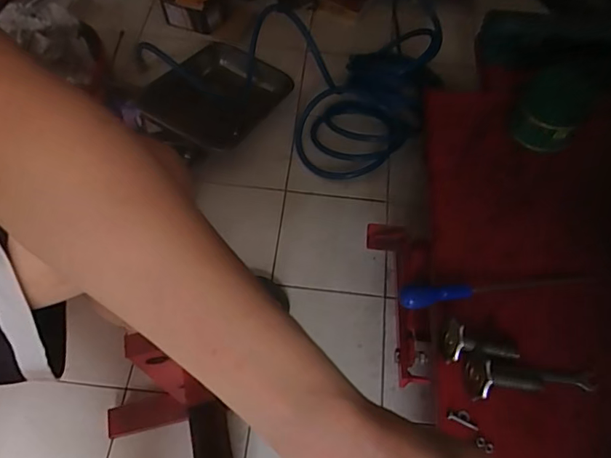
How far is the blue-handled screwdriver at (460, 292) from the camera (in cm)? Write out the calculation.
Edge pixels: (400, 291), (589, 281)
True size across the line of sight ≈ 24.7 cm
Size in the image = √((589 - 400)² + (291 - 281)²) = 189 px
Focal length ≈ 480 px
Depth = focal length × true size / size in the image = 480 × 24.7 / 189 = 62.7 cm
